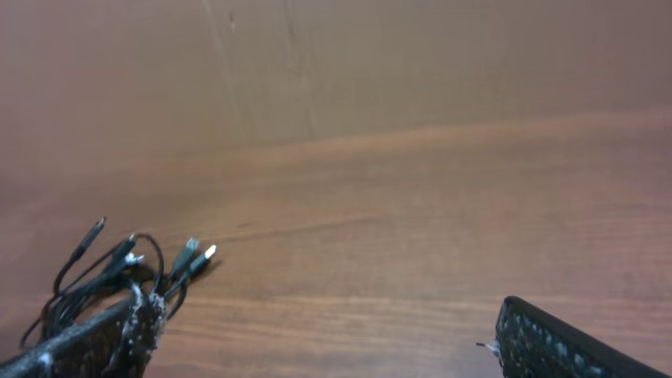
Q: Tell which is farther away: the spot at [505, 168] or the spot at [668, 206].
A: The spot at [505, 168].
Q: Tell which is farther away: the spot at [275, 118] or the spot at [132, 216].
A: The spot at [275, 118].
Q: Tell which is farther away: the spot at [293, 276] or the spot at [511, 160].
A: The spot at [511, 160].
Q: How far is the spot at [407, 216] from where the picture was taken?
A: 40 centimetres.
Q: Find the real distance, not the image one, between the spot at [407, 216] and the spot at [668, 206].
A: 25 centimetres.
